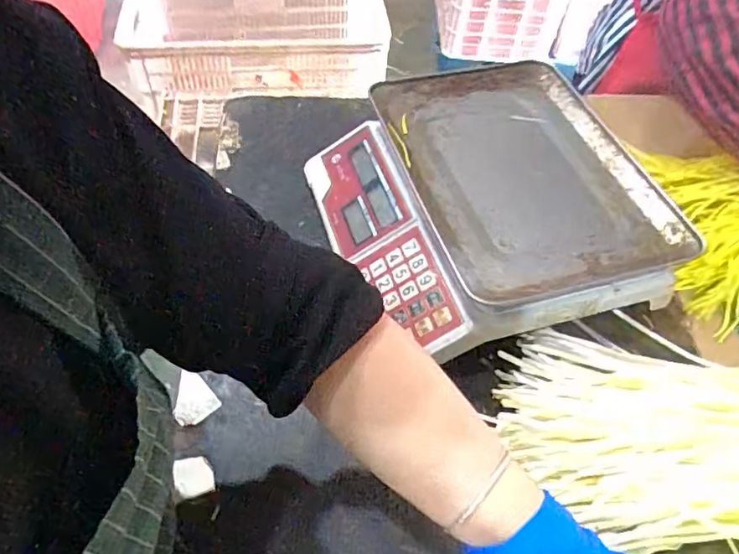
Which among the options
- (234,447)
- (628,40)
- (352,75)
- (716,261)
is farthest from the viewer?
(352,75)

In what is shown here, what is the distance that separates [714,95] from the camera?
602mm

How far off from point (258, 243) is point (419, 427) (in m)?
0.140

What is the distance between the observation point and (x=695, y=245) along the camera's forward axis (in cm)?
50.2

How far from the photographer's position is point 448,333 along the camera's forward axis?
19.09 inches

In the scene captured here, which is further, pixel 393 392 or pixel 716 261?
pixel 716 261

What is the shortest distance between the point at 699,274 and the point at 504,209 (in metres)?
0.231

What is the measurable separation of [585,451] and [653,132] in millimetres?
567

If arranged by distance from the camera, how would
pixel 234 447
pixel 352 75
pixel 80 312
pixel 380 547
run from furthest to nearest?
pixel 352 75 > pixel 234 447 > pixel 380 547 > pixel 80 312

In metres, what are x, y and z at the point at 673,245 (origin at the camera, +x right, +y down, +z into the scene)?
(0.281, -0.029, 0.513)

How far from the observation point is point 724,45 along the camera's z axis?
54.3 centimetres

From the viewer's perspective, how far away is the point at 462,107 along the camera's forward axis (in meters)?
0.640

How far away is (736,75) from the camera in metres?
0.564

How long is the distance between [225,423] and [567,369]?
32.5cm

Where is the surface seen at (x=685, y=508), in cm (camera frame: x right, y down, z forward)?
(24.9, 18.2, 43.4)

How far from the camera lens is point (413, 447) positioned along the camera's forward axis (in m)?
0.319

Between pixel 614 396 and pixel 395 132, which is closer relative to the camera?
pixel 614 396

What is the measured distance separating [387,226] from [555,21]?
1876 mm

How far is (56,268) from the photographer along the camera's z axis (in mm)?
204

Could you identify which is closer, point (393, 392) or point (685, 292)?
point (393, 392)

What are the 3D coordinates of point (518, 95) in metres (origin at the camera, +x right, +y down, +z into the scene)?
(0.178, -0.216, 0.664)

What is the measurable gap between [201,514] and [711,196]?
0.638 metres

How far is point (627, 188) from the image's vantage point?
560mm
